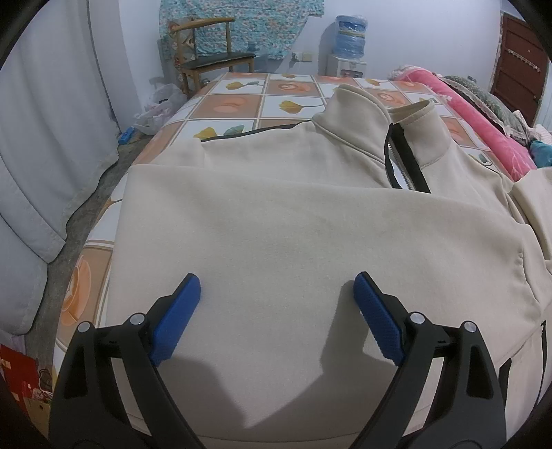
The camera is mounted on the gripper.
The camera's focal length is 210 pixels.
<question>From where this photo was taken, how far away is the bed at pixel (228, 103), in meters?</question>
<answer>0.282m, roughly.</answer>
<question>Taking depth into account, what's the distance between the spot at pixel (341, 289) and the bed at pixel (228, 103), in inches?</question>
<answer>Around 11.6in.</answer>
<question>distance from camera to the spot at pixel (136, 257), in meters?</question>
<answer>About 0.119m.</answer>
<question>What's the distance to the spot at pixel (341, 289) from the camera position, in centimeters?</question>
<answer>The depth is 11.5cm.</answer>
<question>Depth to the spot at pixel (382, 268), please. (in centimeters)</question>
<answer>Depth: 12.1cm.</answer>
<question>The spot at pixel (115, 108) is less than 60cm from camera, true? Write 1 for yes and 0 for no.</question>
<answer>0</answer>
